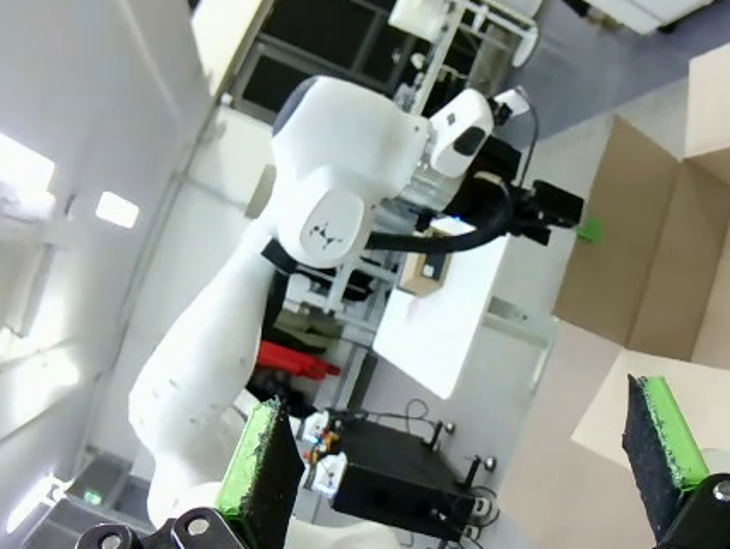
If you measured from the camera, would pixel (582, 180) or pixel (684, 243) be closer? Answer: pixel (684, 243)
closer to camera: pixel (404, 69) or pixel (465, 464)? Answer: pixel (465, 464)
What's the length of the vector from pixel (465, 464) to pixel (582, 180), in centimeters? Leave out the unit. Answer: 153
Range to pixel (518, 291), in centimeters? Leave out the unit. Answer: 307
Of pixel (416, 284) and pixel (553, 536), which lies nearer to the camera? Answer: pixel (553, 536)
Estimate the real-world distance between pixel (518, 291) and pixel (404, 69). Measure in centimeters. Leave out the unit. Answer: 268
Q: distance between pixel (553, 536) and pixel (684, 243), in centimeters? Leave out the unit. Answer: 46
